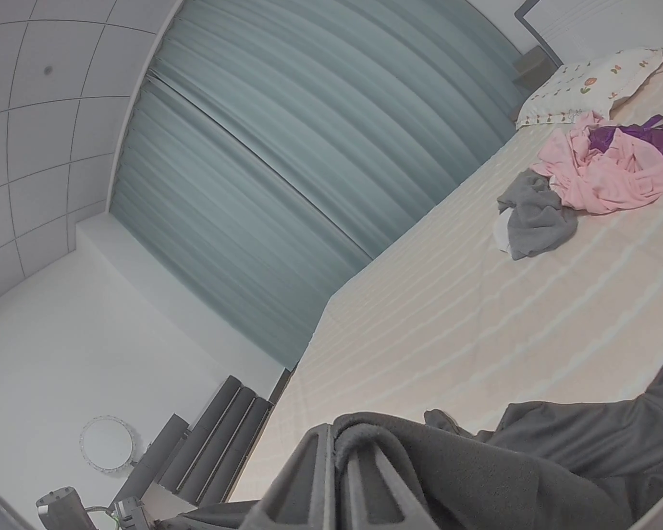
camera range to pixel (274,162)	172.1 cm
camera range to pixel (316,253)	194.1 cm
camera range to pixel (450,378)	38.2 cm
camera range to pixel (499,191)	75.0 cm
